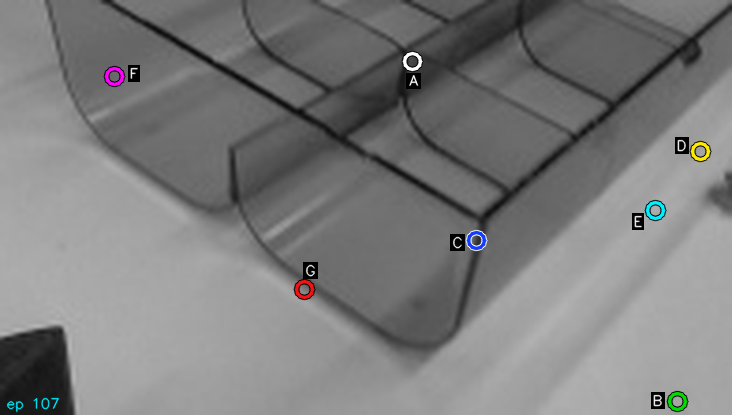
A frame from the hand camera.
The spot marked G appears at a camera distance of 7.3 inches.
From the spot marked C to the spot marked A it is 3.4 inches.
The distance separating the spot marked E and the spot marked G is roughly 3.9 inches.
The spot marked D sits 9.4 inches from the camera.
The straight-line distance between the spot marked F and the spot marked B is 5.8 inches.
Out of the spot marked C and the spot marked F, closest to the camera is the spot marked C.
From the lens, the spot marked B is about 6.7 inches away.
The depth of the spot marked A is 8.5 inches.
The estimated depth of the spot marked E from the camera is 8.6 inches.
